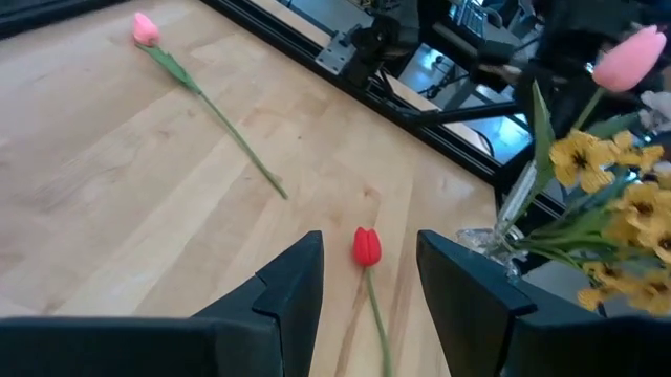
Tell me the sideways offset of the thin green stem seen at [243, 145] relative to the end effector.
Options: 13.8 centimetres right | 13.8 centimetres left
13.8 centimetres left
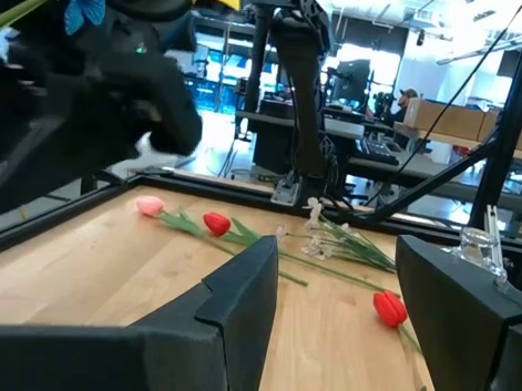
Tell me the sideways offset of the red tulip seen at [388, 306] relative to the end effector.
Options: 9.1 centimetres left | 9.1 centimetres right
9.1 centimetres right
